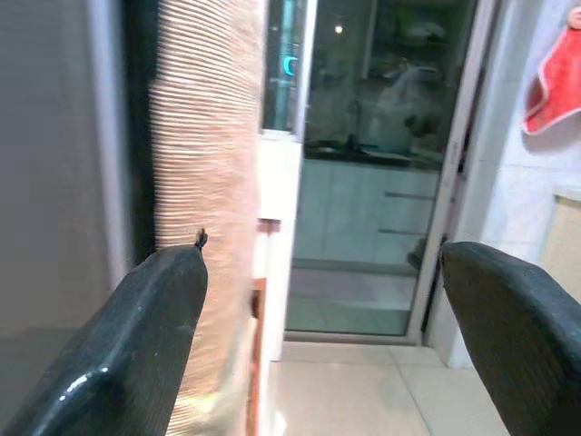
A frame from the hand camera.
> Report the depth value at the surface at (291, 129).
A. 16 in B. 26 in C. 44 in
C
> Report the depth value at the surface at (484, 272).
A. 3 in B. 4 in
A
> Report the depth value at the surface at (481, 16).
A. 45 in B. 31 in
A
> Report the depth value at the surface at (484, 298).
A. 5 in B. 3 in
B
